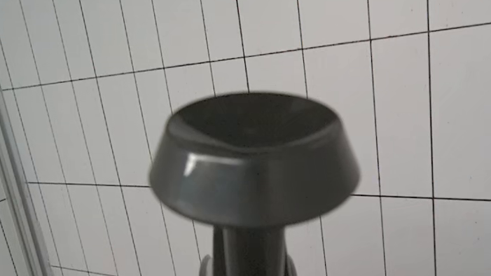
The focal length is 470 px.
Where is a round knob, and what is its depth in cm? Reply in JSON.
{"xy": [256, 164], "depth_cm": 7.0}
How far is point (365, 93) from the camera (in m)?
0.51
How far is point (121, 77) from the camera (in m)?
0.68
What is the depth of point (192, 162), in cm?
7.4
